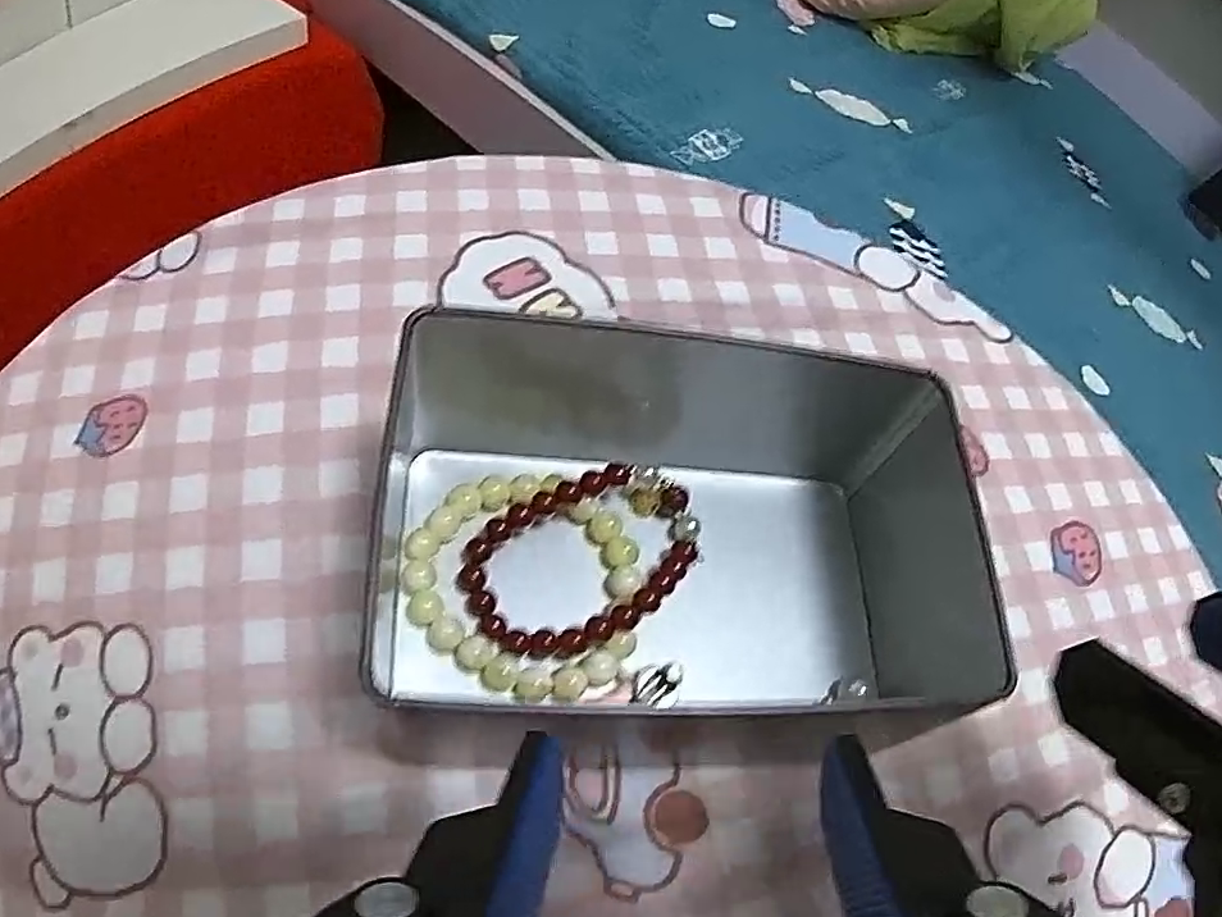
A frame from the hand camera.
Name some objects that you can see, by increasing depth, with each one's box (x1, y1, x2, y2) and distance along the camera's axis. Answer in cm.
- dark red bead bracelet: [455, 462, 699, 661], 23.6 cm
- gray metal box: [363, 309, 1016, 718], 25.2 cm

